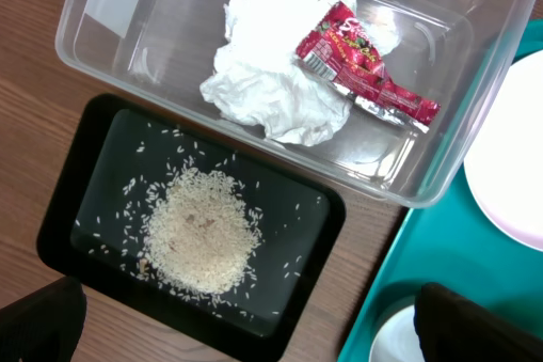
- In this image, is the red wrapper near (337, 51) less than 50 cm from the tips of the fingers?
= Yes
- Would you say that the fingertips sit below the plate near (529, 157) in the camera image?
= Yes
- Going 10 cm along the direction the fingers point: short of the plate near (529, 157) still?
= Yes
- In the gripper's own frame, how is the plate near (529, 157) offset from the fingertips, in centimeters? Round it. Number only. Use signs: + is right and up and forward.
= [+26, -6, +23]
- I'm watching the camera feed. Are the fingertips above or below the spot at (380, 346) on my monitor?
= Above
